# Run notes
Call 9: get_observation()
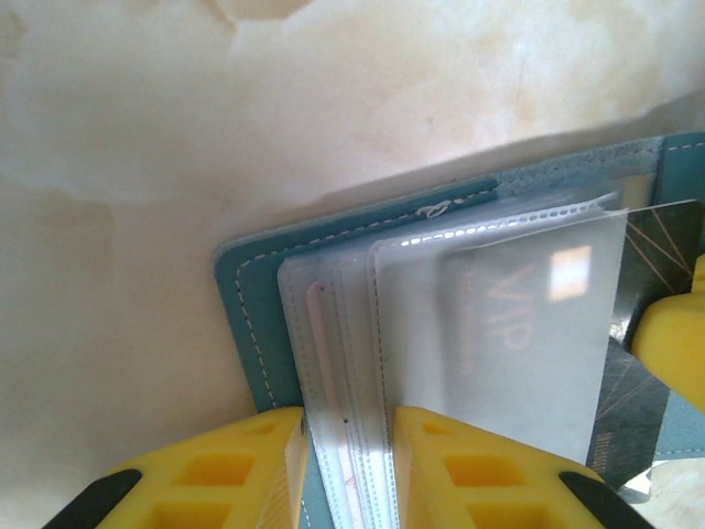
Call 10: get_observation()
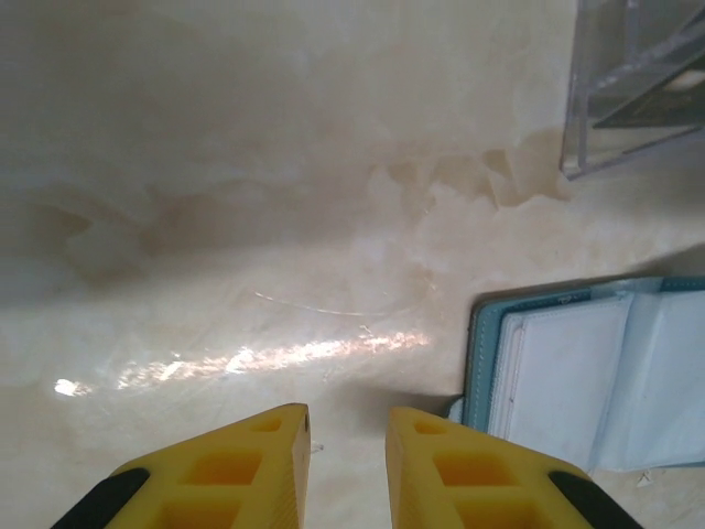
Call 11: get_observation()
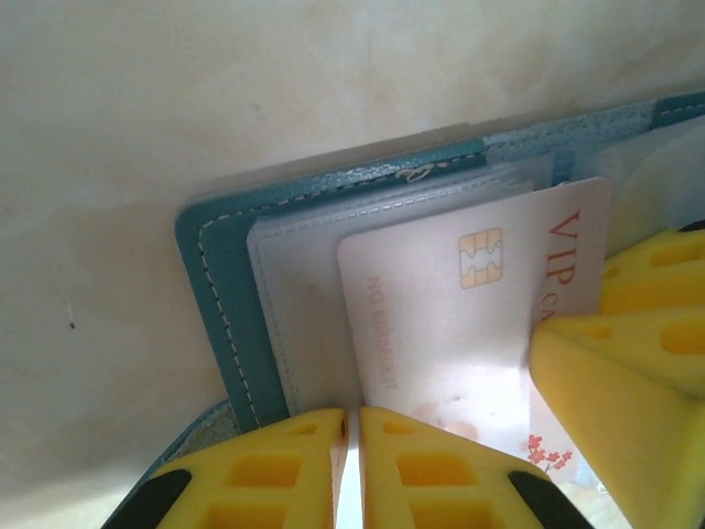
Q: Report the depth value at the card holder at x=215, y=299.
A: 0.075 m.
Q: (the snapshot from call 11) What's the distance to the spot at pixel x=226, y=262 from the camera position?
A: 0.073 m.
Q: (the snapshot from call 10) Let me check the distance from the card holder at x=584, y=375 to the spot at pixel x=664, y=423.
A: 0.061 m.
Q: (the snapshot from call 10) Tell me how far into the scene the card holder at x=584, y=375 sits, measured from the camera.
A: 0.186 m.
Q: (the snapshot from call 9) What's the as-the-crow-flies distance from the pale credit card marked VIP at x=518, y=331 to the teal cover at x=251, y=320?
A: 0.055 m.
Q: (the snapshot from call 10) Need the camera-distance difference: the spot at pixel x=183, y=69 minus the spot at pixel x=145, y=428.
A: -0.024 m.
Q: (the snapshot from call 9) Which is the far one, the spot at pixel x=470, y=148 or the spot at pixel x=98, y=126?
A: The spot at pixel x=470, y=148.
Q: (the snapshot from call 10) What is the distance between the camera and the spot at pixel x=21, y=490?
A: 0.124 m.
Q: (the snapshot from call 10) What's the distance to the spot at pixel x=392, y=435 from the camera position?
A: 0.082 m.
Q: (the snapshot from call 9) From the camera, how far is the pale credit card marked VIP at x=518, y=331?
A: 0.091 m.
